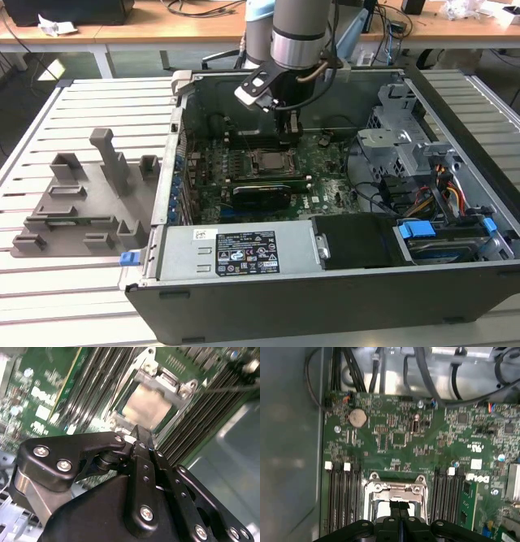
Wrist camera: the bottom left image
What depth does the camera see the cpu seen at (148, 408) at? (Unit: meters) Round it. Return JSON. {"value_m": 0.17}
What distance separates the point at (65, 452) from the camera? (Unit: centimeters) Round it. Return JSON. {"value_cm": 8}
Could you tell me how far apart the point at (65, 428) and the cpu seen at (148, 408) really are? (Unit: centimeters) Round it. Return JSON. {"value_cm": 9}
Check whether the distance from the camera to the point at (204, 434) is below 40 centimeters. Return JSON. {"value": true}
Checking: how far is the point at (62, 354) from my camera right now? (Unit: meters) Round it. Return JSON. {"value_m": 0.16}
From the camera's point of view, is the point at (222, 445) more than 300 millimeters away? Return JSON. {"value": false}
